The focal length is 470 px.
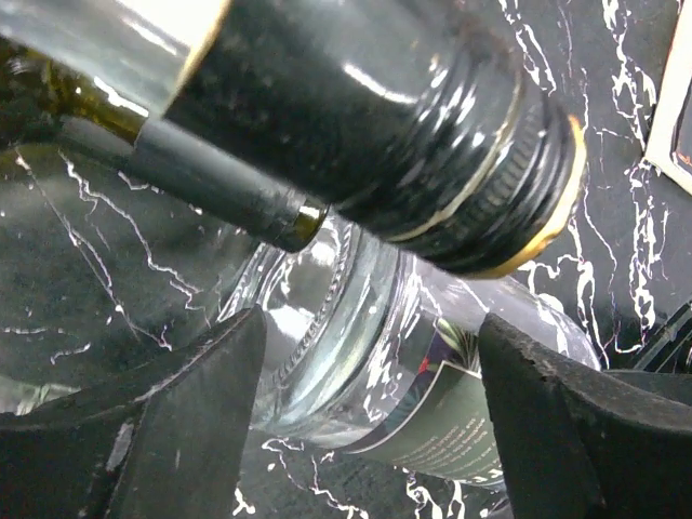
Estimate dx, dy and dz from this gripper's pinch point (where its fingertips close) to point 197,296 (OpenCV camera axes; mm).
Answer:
(-68, -4, 47)

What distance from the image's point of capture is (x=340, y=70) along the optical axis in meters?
0.04

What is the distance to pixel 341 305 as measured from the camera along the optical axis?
0.454ft

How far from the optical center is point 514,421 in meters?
0.11

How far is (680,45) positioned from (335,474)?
0.39 metres

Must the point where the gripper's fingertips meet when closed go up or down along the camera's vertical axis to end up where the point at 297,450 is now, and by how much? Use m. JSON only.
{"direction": "down", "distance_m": 0.073}

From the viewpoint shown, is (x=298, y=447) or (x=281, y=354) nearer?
(x=281, y=354)

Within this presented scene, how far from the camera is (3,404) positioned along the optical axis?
6.65 inches

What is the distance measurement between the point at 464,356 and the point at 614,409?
0.07 metres

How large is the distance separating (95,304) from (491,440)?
0.497 ft

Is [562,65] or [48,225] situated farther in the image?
[562,65]

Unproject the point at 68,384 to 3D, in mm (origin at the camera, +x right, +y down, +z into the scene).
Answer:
(-102, 46, 178)

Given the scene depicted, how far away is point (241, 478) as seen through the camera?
0.703 feet

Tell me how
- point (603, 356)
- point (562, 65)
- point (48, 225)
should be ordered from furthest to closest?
point (603, 356), point (562, 65), point (48, 225)

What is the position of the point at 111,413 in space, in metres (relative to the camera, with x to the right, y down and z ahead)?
(-0.035, 0.023, 0.072)

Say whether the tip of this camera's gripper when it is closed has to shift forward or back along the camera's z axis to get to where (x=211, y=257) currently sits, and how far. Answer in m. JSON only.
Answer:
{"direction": "forward", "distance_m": 0.048}

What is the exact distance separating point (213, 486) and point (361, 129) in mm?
96

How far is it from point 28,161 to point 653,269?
41.6cm

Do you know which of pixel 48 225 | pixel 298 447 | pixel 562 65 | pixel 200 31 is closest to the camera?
pixel 200 31

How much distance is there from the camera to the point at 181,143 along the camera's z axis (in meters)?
0.13

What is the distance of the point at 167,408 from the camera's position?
85 millimetres

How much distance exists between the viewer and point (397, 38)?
0.04 metres

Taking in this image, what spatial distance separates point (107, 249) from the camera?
0.586ft

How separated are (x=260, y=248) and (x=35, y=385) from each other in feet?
0.31

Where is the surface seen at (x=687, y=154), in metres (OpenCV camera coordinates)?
(0.264, -0.082, 0.343)

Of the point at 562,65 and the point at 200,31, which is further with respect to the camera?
the point at 562,65

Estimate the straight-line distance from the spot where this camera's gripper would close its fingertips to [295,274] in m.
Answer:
0.03
